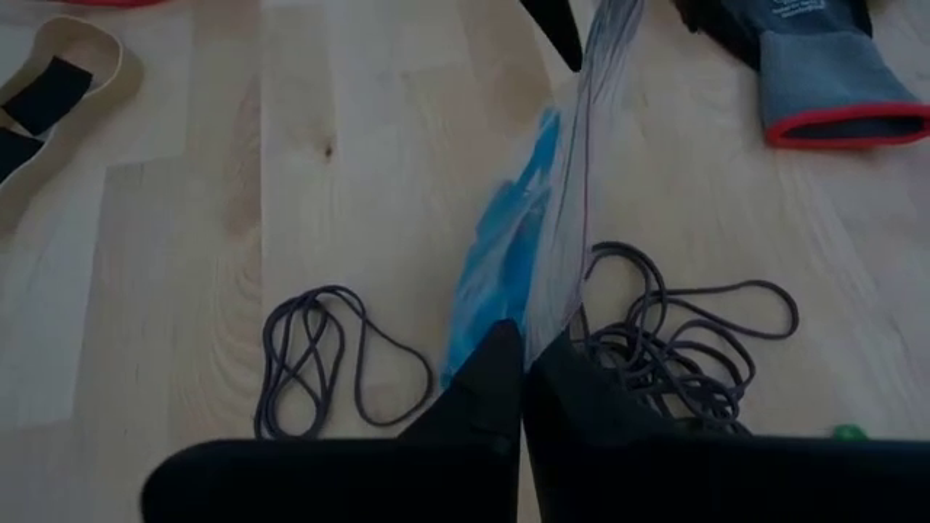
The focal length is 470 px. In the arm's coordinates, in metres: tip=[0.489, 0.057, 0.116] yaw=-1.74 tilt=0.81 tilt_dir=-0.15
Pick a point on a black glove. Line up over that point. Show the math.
Black glove: pixel (837, 102)
Going straight down, the gripper lands at: (497, 415)
Offset right in the picture ≈ 0.183 m
Offset up in the picture ≈ 0.155 m
Picture right, in the arm's axes = (cos(yaw), sin(yaw)) = (cos(-1.74), sin(-1.74)) = (-0.168, -0.986)
Picture up, in the arm's axes = (-sin(yaw), cos(yaw)) = (0.986, -0.168)
Move = offset right × picture right + offset up × picture up = 0.183 × (-0.168, -0.986) + 0.155 × (0.986, -0.168) = (0.122, -0.206) m
Goal = tip + move = (0.489, 0.057) + (0.122, -0.206) = (0.611, -0.149) m
Distance to move = √(0.122² + (-0.206)²) = 0.239 m
Lined up already (within 0.02 m)? 0.239 ≥ 0.02, so no
